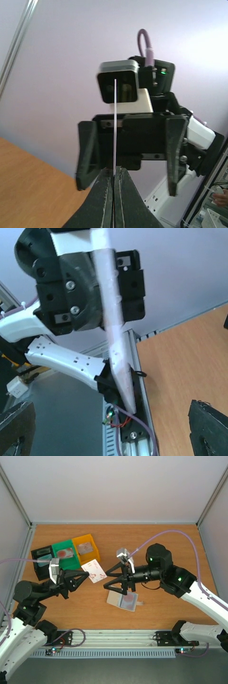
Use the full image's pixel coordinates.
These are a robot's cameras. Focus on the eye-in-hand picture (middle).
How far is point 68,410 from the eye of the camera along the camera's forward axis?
64.7 cm

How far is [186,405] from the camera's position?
18.65 inches

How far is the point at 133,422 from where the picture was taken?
496mm

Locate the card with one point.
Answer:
[114,337]

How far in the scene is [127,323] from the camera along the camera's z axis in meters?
0.763

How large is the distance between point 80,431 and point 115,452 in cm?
13.0

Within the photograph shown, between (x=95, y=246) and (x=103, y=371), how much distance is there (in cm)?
32.0

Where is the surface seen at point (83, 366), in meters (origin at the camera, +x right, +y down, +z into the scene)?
(-0.070, 0.055, 0.465)

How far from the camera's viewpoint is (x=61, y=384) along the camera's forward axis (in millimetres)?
755

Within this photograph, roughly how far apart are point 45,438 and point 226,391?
510 mm

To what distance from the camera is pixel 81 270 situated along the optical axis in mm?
138

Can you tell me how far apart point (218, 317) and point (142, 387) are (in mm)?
310

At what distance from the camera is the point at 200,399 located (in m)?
0.471

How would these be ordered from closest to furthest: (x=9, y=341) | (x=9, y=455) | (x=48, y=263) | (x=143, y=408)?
(x=9, y=455) < (x=48, y=263) < (x=9, y=341) < (x=143, y=408)

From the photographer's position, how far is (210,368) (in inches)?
20.15

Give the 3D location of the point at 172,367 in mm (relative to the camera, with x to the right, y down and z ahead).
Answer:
(162, 70, 571)

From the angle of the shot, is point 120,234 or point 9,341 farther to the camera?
point 120,234

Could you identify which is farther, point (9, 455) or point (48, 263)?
point (48, 263)
